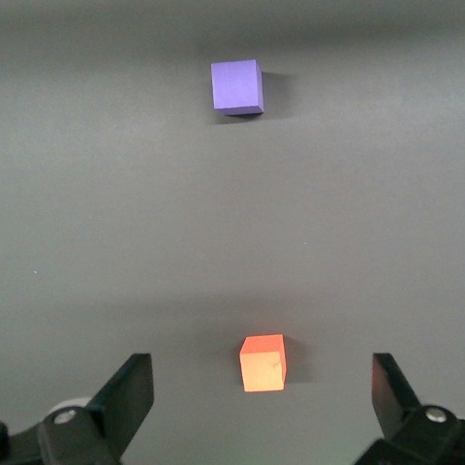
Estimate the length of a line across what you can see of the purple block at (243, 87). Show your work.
True span ≈ 6.6 cm
Opposite edges: (213, 89), (262, 86)
Span in pixels = sqrt((262 - 213)^2 + (89 - 86)^2) = 49 px
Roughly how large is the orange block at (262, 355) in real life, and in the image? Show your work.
True span ≈ 8.2 cm
Opposite edges: (261, 336), (265, 390)
Span in pixels = sqrt((265 - 261)^2 + (390 - 336)^2) = 54 px
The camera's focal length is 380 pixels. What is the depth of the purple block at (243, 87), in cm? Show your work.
Distance = focal length * true span / span in pixels = 380 * 6.6 / 49 = 51.2 cm
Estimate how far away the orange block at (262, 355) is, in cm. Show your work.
Distance = focal length * true span / span in pixels = 380 * 8.2 / 54 = 57.7 cm
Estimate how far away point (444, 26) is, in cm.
52.4
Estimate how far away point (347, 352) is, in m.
0.612
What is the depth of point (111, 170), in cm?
59.6
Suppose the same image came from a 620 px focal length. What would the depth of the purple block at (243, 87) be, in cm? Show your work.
Distance = focal length * true span / span in pixels = 620 * 6.6 / 49 = 83.5 cm
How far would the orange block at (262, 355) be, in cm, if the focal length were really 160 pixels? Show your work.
Distance = focal length * true span / span in pixels = 160 * 8.2 / 54 = 24.3 cm
